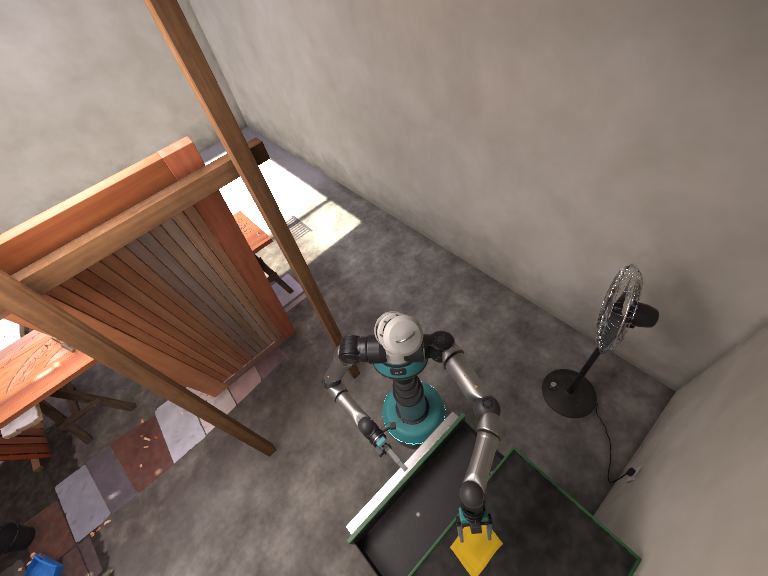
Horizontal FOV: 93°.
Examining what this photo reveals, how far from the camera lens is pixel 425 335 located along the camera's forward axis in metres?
1.399

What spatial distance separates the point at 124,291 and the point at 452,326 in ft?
6.842

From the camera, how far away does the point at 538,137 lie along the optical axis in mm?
1880

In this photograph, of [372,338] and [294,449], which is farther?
[294,449]

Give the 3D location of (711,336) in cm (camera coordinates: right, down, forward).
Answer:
(168.2, 24.9, 185.5)

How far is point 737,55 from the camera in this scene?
116.9 cm

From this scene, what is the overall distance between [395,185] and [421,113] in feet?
2.827

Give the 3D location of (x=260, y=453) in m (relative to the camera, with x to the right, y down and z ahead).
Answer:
(-0.829, 1.111, 2.424)

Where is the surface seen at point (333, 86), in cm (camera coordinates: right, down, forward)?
(-41.6, -166.1, 297.7)

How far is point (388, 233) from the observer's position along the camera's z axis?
137.24 inches

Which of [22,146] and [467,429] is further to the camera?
[22,146]

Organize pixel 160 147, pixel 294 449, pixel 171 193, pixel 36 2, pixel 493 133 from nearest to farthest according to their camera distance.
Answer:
1. pixel 171 193
2. pixel 493 133
3. pixel 294 449
4. pixel 36 2
5. pixel 160 147

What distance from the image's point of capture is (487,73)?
1.869m

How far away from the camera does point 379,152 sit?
308.2cm

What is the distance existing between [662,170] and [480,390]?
125.3cm

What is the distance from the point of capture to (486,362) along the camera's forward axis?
2.569 meters

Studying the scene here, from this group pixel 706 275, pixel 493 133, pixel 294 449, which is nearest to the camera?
pixel 706 275

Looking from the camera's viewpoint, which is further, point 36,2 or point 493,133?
point 36,2

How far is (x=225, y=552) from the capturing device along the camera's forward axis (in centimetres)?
211.5

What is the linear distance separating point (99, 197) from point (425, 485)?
1.493 meters

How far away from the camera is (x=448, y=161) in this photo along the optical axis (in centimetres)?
250.8

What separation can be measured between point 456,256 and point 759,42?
2.190 meters

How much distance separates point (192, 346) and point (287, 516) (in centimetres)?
117.2
